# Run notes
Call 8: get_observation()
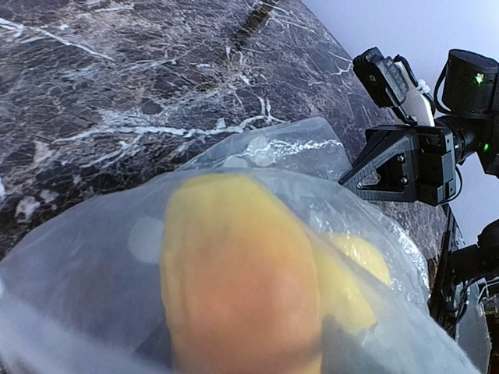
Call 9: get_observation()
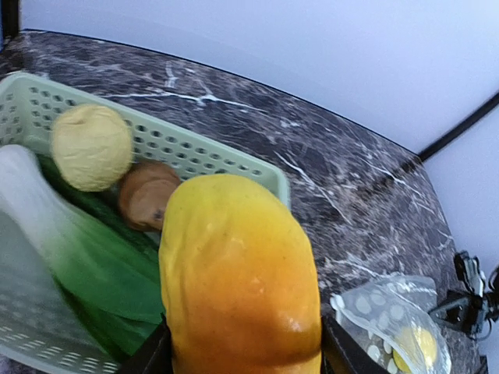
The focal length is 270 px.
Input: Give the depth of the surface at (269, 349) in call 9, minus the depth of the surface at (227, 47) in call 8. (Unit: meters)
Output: -0.200
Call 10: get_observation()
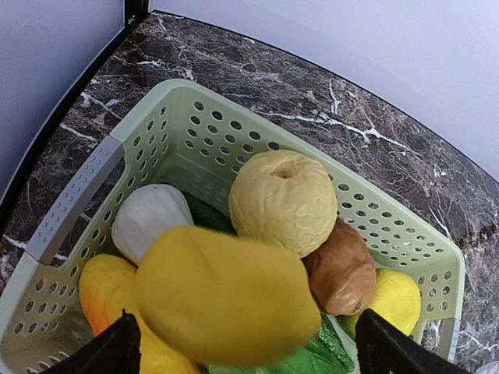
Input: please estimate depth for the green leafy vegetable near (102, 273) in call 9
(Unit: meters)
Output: 0.150
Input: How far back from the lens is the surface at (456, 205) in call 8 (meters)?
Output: 0.534
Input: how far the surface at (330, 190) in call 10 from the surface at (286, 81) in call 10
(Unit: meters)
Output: 0.222
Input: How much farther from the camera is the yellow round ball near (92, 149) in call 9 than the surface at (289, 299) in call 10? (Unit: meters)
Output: 0.057
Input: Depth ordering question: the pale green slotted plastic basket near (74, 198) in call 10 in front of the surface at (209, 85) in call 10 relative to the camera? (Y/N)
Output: Y
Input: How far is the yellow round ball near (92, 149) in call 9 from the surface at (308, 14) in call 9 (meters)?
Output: 0.422
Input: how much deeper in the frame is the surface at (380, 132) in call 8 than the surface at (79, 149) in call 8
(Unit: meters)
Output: 0.086
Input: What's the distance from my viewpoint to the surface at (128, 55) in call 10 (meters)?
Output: 0.273
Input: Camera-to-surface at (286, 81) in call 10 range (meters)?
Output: 0.323
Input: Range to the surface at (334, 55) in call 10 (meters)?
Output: 0.371
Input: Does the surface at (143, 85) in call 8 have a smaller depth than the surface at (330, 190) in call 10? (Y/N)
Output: N
